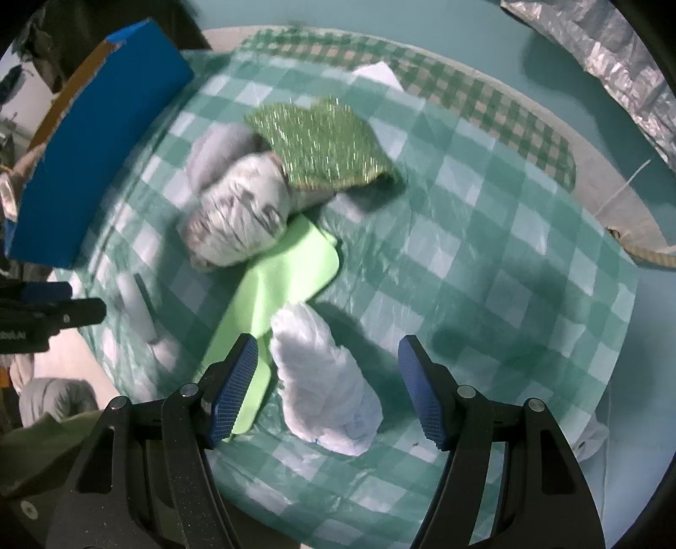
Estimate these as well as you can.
Point to a lime green cloth, then give the depth in centimeters. -> <274, 287>, 16 cm
What's the distance to the glittery green scourer from the camera position in centimeters? Tell me briefly. -> The glittery green scourer sits 15 cm from the camera.
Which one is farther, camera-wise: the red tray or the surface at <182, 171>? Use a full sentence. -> I'd need a view that shows the red tray, and this one doesn't.
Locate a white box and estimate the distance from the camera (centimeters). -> I can't spot any white box.
Where in the image can you see a crumpled white wad? -> <325, 380>
